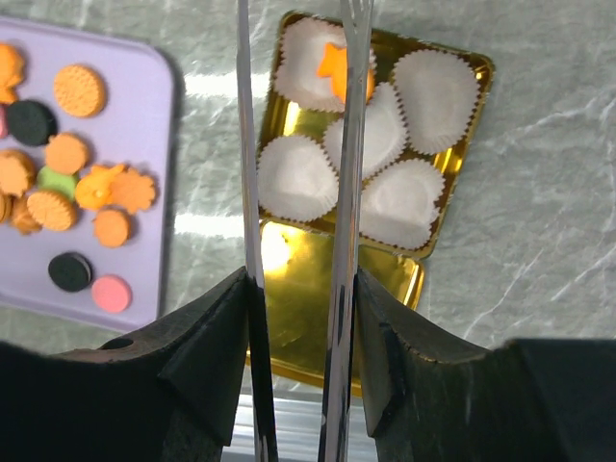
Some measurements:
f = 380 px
Comparing pixel x=44, y=226 with pixel x=80, y=377, the object at greater depth is pixel x=44, y=226.
Comparing pixel x=294, y=107 with pixel x=199, y=166, the object at greater depth is pixel x=199, y=166.
Between pixel x=294, y=107 and pixel x=589, y=291, the distance is 34.2cm.
Pixel x=199, y=166 and pixel x=80, y=377 sit about 35.6cm from each other.
The scene depth at pixel x=565, y=246 is 36.5cm.
The actual distance between pixel x=530, y=192 and pixel x=44, y=226 is close to 50.8cm.
The distance between the lens and pixel x=530, y=192 is 35.5cm.
